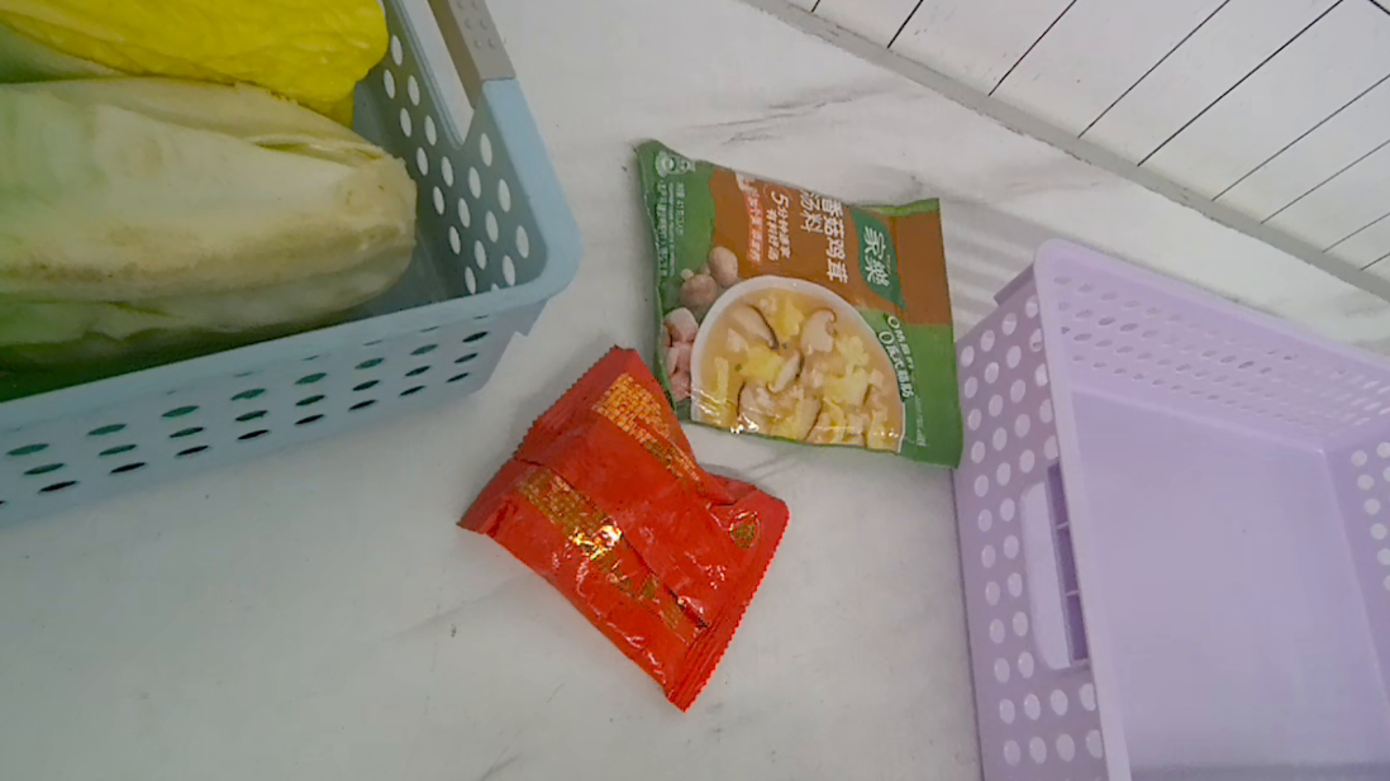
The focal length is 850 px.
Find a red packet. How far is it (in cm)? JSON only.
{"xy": [653, 537], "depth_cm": 29.5}
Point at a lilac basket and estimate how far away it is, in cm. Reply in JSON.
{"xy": [1261, 680], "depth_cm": 45.7}
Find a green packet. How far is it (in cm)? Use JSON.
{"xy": [805, 305], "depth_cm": 36.8}
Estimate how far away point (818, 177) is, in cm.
42.2
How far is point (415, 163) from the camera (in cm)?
29.2
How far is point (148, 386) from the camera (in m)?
0.19
